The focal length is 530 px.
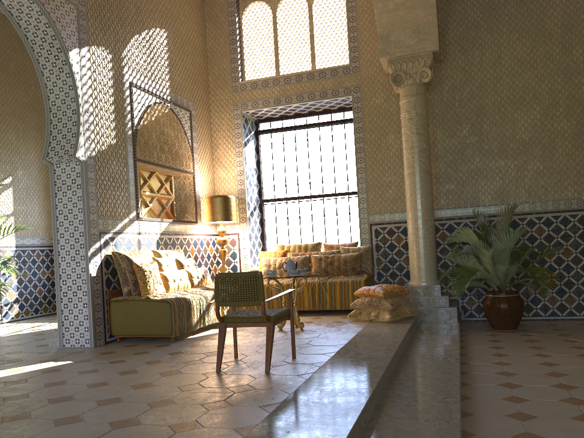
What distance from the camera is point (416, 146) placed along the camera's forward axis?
37.0 ft

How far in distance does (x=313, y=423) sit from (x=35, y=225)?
12524mm

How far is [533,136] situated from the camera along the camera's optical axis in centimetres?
1145

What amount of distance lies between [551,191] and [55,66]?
32.4 ft

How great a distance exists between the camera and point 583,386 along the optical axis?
6.23 m

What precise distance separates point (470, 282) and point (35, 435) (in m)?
8.13

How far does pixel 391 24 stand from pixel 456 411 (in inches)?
338

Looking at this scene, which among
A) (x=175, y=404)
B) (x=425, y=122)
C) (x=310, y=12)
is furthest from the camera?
(x=310, y=12)

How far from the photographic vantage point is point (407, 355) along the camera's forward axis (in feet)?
24.9

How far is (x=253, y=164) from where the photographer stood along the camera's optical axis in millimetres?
14064

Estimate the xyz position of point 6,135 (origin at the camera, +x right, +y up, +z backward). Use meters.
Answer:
(-7.36, 2.15, -13.83)

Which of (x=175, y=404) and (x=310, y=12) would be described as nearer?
(x=175, y=404)

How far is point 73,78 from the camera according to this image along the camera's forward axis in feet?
29.0

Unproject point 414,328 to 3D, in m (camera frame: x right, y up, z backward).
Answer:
(2.32, -2.08, -9.97)

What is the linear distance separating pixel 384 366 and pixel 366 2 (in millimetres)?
9373

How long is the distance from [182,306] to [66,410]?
391 centimetres

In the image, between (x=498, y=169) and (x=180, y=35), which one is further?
(x=180, y=35)

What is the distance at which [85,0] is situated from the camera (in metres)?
9.30

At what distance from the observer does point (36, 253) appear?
14.4m

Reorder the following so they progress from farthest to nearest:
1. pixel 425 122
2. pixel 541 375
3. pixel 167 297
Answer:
pixel 425 122, pixel 167 297, pixel 541 375

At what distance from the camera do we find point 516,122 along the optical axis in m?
11.6

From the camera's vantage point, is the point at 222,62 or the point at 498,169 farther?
the point at 222,62

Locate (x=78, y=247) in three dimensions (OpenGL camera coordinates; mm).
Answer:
(-3563, -472, -8845)
